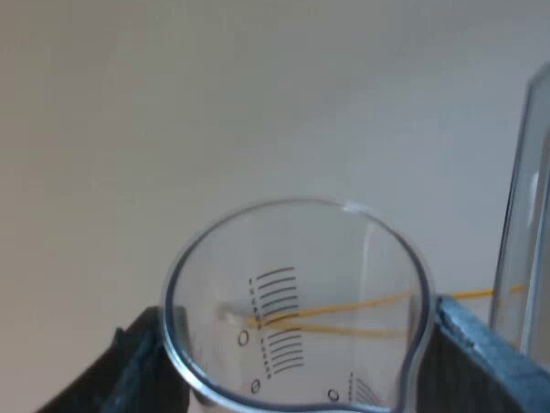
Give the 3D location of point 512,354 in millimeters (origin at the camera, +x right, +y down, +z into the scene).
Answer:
(38, 24, 89)

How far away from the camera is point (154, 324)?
0.103 meters

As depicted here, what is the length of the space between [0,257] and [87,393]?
74.9cm

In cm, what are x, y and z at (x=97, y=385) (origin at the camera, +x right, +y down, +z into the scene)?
(-2.7, 2.7, 8.4)

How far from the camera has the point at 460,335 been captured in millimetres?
95

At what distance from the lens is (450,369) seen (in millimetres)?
94

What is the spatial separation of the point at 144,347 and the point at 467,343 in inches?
2.14

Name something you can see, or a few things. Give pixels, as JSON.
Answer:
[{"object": "measuring glass", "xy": [296, 302]}]

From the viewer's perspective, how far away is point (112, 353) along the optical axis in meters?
0.093

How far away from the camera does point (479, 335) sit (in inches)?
3.73

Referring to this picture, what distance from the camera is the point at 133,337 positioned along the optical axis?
98mm

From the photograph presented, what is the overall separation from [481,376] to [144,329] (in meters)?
0.058

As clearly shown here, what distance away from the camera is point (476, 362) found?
0.087m

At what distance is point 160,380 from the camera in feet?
0.312
